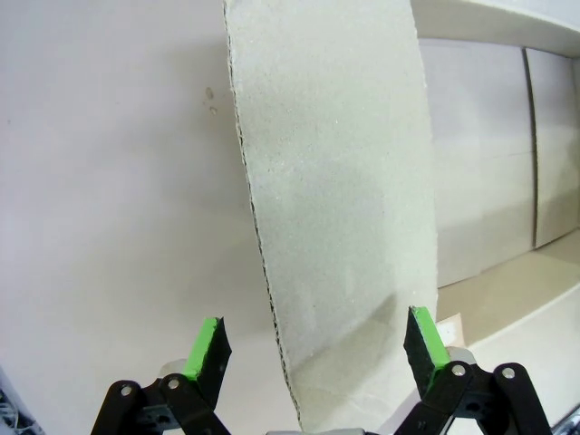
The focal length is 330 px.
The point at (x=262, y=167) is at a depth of 0.122 m.
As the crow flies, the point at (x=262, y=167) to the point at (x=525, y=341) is 0.277 m.
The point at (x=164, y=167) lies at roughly 0.247 m from the camera.
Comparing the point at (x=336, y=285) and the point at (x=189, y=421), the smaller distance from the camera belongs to the point at (x=189, y=421).
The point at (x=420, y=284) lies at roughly 0.165 m from the camera.
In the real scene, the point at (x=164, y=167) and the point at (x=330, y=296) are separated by 0.175 m, point to point.
